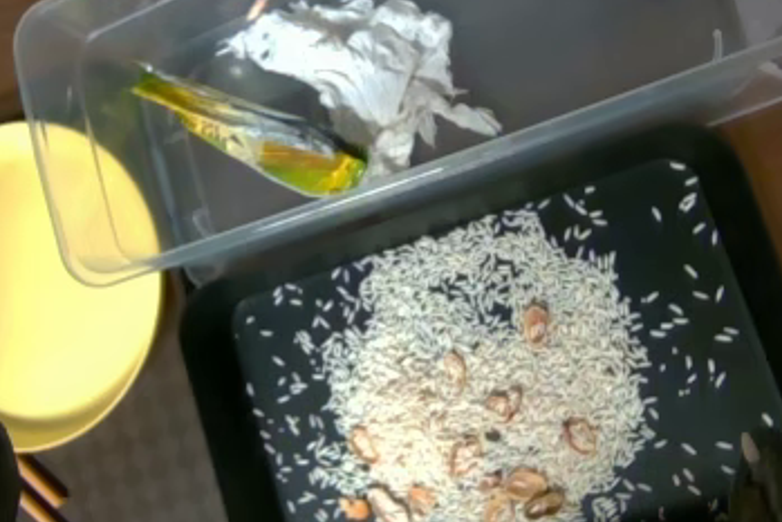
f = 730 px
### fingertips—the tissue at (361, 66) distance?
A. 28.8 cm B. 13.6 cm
A.

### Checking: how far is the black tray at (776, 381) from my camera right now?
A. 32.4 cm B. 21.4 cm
A.

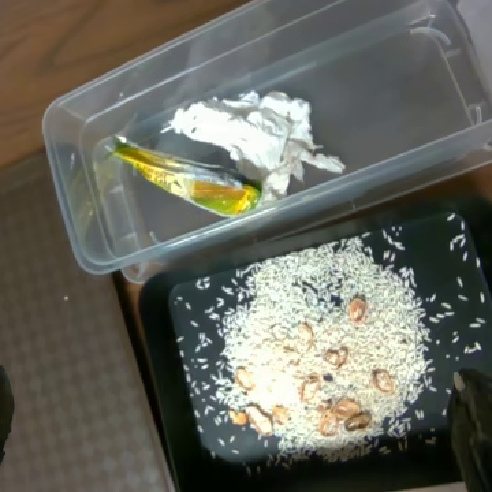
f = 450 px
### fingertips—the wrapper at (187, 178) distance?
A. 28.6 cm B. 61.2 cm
A.

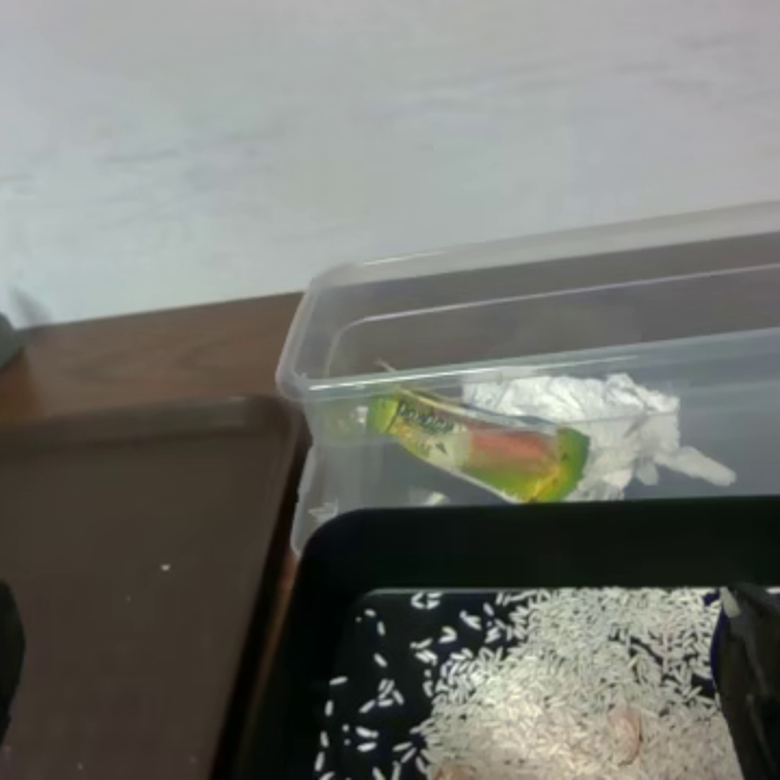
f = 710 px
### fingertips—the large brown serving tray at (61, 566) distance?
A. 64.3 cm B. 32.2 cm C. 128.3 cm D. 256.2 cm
B.

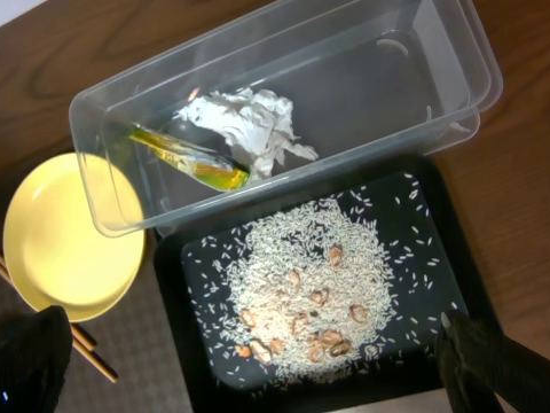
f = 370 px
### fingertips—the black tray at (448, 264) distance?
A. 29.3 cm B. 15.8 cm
A.

